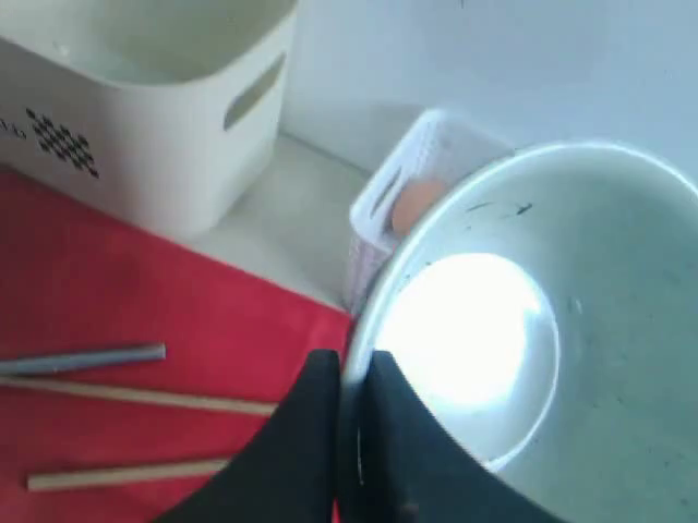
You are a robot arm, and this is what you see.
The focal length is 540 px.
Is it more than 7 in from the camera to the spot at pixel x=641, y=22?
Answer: Yes
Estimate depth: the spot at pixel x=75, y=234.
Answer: 0.369 m
